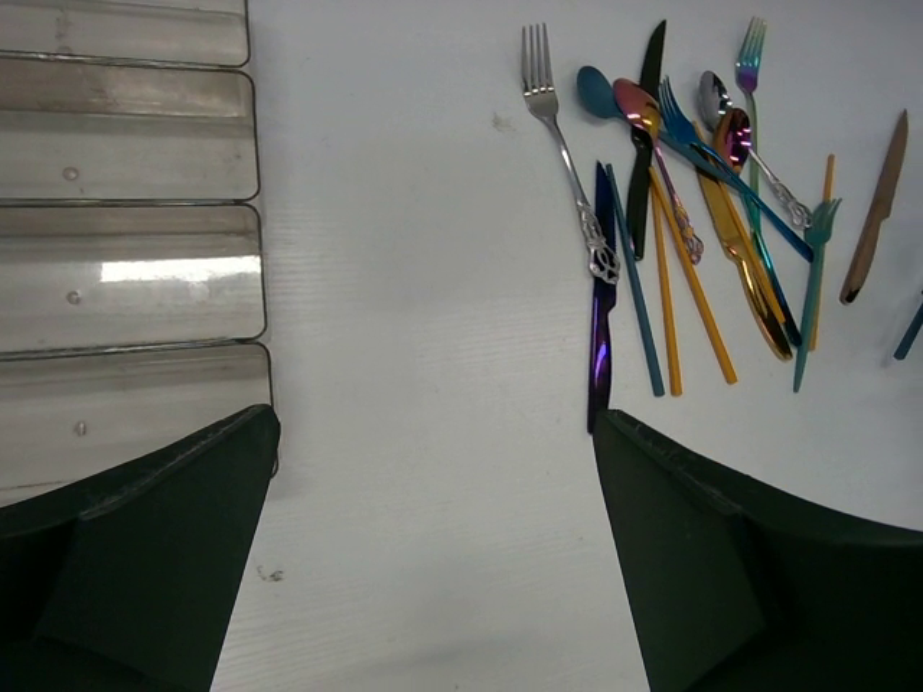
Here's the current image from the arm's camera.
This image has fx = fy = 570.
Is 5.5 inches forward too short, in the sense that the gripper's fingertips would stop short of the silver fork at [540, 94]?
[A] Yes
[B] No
A
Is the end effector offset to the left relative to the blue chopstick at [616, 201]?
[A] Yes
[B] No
A
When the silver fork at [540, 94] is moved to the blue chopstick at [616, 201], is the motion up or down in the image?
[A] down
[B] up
A
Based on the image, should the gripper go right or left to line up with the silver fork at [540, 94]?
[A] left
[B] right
B
